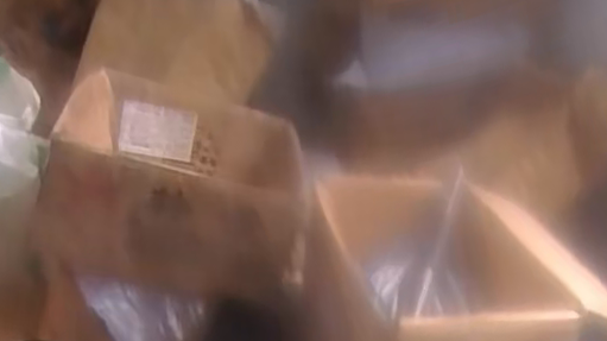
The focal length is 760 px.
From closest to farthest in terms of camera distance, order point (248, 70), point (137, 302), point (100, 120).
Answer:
point (137, 302) → point (100, 120) → point (248, 70)

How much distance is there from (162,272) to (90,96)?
0.227 m

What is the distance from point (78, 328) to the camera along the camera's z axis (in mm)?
874

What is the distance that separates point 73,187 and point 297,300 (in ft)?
0.879

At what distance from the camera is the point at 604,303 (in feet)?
2.487

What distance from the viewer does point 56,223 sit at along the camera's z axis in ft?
2.480

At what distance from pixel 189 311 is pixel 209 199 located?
0.419ft

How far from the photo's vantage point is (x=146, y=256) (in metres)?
0.784

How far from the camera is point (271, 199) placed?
78.4cm

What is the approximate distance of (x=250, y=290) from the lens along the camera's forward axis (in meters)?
0.824

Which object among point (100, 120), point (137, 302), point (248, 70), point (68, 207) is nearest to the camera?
point (68, 207)

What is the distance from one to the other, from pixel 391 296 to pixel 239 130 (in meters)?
0.300

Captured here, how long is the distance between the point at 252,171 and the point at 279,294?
0.779 feet

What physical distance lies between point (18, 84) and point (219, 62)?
1.431 feet

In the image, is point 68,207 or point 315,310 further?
point 315,310

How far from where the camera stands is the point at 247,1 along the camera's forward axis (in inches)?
51.42

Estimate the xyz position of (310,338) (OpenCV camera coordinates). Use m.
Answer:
(0.008, 0.186, 0.846)

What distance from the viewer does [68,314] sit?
0.872m

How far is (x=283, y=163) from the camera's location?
3.286ft

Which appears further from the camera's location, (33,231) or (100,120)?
(100,120)

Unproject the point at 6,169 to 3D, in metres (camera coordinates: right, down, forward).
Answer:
(-0.311, -0.001, 0.804)

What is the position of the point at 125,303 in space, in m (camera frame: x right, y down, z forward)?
(-0.190, 0.142, 0.815)
